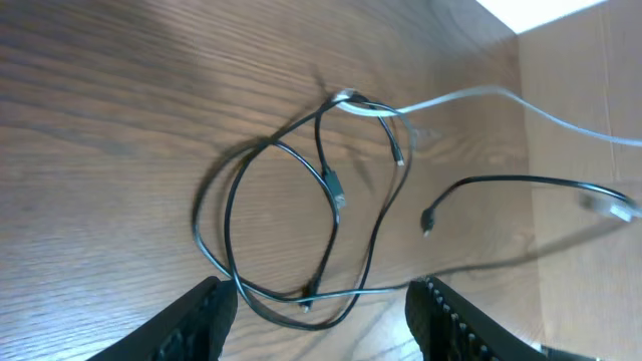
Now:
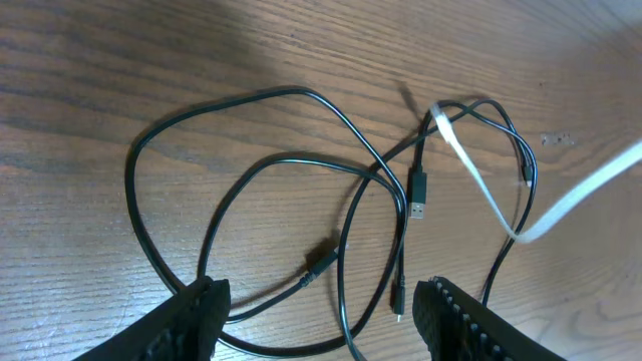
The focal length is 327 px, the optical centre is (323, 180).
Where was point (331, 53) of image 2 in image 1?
[221, 54]
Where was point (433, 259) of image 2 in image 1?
[323, 231]
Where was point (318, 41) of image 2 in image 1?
[208, 43]
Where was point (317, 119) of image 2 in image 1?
[209, 110]
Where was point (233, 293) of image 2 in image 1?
[133, 263]
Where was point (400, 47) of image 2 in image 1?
[285, 52]
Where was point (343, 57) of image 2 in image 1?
[232, 58]
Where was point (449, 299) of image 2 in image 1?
on the gripper
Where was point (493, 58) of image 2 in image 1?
[367, 65]
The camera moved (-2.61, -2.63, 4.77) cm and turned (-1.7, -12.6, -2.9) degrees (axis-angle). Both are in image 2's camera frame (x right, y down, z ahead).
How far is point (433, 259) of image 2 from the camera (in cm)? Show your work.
In image 1: (323, 231)
Lens distortion: small
Corrected for the turn = (323, 231) rotated by (1.7, 12.6, 2.9) degrees = (393, 224)
Disparity in x = 393 - 433 = -40 px
Pixels from centre = 393 - 323 = 70 px
Depth = (focal length * move right - pixels from centre * move ahead) / disparity = (327 * (-2.61) - 70 * 4.77) / (-40) = (-853.47 - 333.9) / (-40) = -1187.37 / (-40) = 29.7 cm
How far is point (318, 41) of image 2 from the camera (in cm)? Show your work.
In image 1: (208, 43)
Lens distortion: small
Corrected for the turn = (208, 43) rotated by (1.7, 12.6, 2.9) degrees = (290, 35)
Disparity in x = 290 - 318 = -28 px
Pixels from centre = 290 - 323 = -33 px
Depth = (focal length * move right - pixels from centre * move ahead) / disparity = (327 * (-2.61) - (-33) * 4.77) / (-28) = (-853.47 - (-157.41)) / (-28) = -696.06 / (-28) = 24.9 cm
